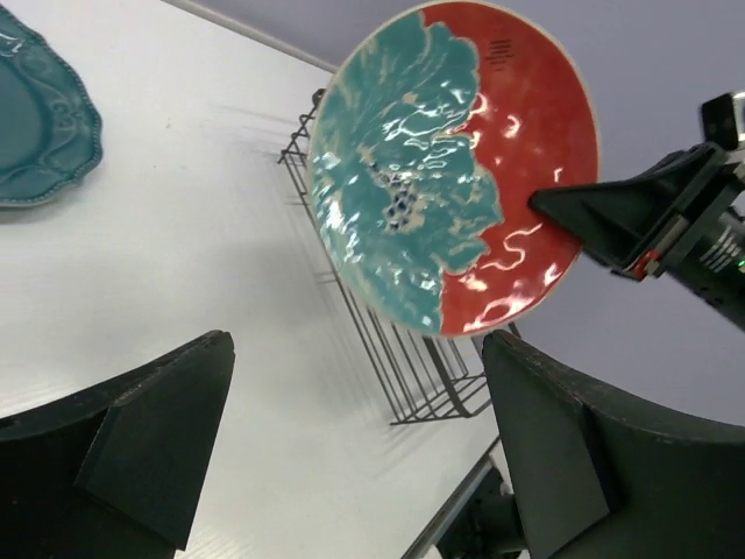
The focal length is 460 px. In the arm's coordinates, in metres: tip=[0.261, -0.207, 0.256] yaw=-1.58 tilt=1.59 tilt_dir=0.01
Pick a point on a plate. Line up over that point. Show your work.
Plate: at (456, 113)
Where the gripper would land: (76, 493)
Gap right in the picture ≈ 0.064 m
Gap up in the picture ≈ 0.200 m
Picture right, in the arm's axes = (cos(yaw), sin(yaw)) = (cos(-1.58), sin(-1.58)) = (-0.009, -1.000)
Picture up, in the arm's axes = (-sin(yaw), cos(yaw)) = (1.000, -0.009)
Move = gap right × picture right + gap up × picture up = 0.064 × (-0.009, -1.000) + 0.200 × (1.000, -0.009) = (0.199, -0.066) m
Target = tip + move = (0.261, -0.207) + (0.199, -0.066) = (0.460, -0.273) m
Length of the move = √(0.199² + (-0.066)²) = 0.210 m
Already lined up (within 0.02 m)? 0.210 ≥ 0.02, so no
